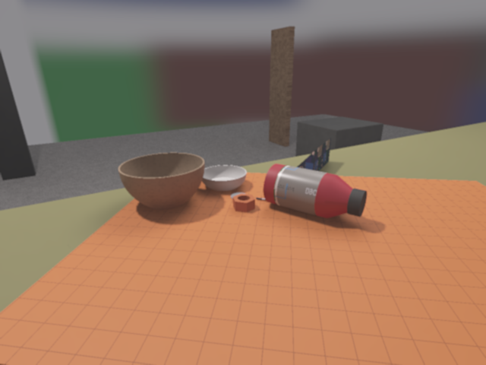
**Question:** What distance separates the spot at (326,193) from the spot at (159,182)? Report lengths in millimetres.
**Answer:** 186

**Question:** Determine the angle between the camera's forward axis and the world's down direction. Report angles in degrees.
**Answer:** 69

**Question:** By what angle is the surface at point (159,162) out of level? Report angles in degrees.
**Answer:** 80

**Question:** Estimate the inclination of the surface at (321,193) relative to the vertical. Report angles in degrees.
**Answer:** 26

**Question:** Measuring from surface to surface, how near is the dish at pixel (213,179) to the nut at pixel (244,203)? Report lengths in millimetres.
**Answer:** 34

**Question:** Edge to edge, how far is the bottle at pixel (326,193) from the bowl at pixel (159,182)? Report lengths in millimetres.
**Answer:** 79

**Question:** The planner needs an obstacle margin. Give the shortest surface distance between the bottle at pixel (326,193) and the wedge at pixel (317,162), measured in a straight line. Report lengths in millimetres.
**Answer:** 85

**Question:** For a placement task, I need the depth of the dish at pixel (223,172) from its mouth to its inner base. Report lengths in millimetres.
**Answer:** 18

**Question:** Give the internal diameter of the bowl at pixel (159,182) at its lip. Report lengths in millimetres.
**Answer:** 103

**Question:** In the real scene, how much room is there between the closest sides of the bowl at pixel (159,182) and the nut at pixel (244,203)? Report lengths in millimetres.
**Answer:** 45

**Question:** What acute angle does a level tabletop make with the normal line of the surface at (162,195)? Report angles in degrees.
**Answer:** 22

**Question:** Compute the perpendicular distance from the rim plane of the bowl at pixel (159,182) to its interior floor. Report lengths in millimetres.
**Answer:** 48

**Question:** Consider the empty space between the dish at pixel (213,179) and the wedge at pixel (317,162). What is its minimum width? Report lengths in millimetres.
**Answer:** 83

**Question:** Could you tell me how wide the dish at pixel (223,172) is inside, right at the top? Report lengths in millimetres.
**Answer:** 68

